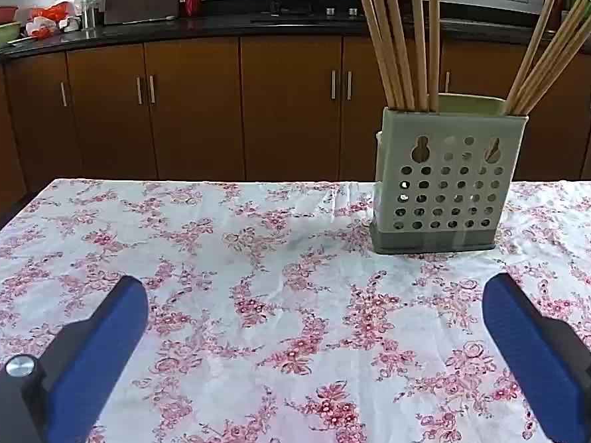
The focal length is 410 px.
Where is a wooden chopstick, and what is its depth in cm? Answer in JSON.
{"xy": [409, 95], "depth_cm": 30.7}
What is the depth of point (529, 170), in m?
1.61
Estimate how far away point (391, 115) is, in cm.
31.7
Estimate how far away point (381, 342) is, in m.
0.27
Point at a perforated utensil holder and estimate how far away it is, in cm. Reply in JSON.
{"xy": [446, 167], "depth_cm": 33.9}
